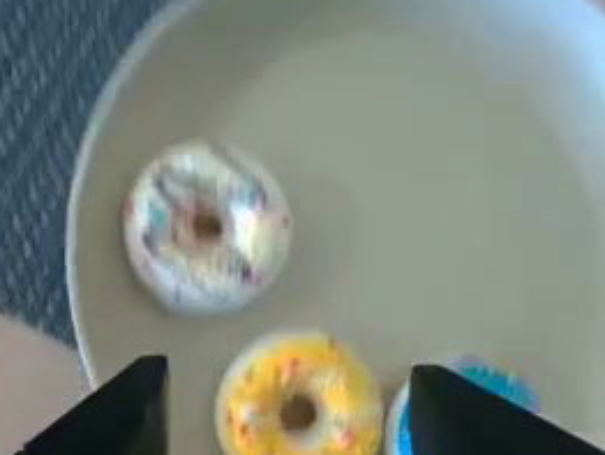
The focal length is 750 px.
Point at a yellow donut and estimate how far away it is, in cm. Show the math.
Pixel: (301, 409)
Edges: (215, 416), (382, 416)
Apparent size = 382 − 215 = 167 px
Physical size ≈ 4.9 cm
Depth = focal length × physical size ÷ apparent size = 750 × 4.9 ÷ 167 = 22.0 cm
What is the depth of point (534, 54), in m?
0.249
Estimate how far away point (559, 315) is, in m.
0.249
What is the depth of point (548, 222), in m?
0.253
